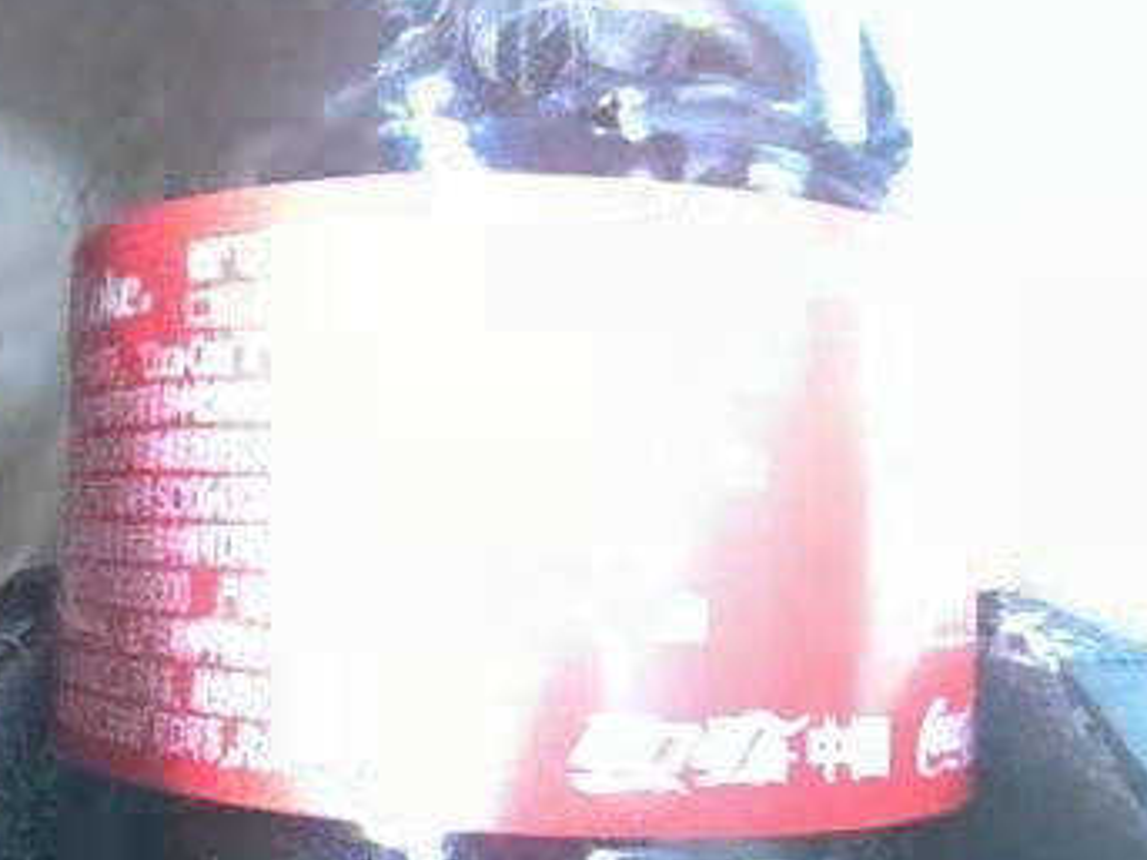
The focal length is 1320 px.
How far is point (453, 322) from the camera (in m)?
0.066
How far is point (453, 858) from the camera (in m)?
0.064
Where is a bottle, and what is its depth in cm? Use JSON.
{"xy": [516, 610], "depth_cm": 6.4}
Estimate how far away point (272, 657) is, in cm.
6.7
